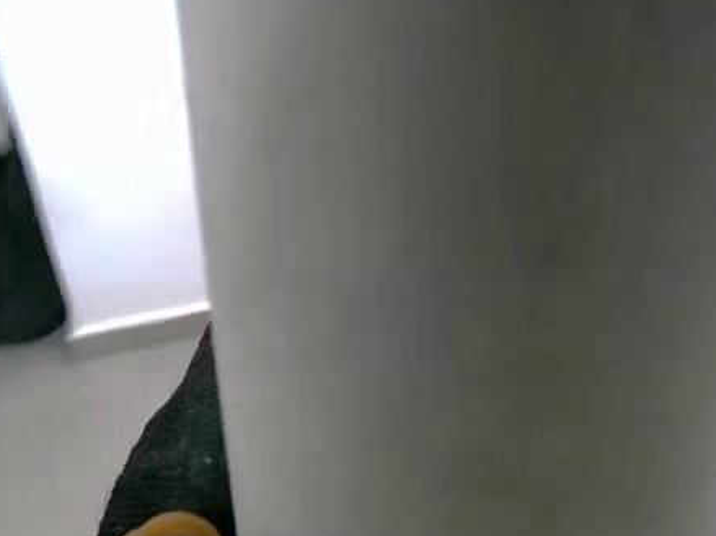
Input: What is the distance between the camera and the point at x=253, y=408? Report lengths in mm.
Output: Relative to the camera, the point at x=253, y=408 sits at a depth of 63mm.
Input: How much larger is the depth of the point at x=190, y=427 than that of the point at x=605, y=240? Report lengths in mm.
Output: With the point at x=605, y=240 set to zero depth, the point at x=190, y=427 sits at 24mm.
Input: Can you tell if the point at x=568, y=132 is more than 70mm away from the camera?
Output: Nope.
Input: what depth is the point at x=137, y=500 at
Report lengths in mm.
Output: Along the camera's viewing axis, the point at x=137, y=500 is 67mm out.
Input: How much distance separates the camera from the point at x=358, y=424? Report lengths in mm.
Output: Measured from the camera, the point at x=358, y=424 is 57mm away.
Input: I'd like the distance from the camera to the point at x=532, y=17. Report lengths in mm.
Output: Looking through the camera, the point at x=532, y=17 is about 42mm away.
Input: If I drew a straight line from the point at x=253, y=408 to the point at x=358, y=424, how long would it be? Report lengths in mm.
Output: The distance from the point at x=253, y=408 to the point at x=358, y=424 is 11mm.
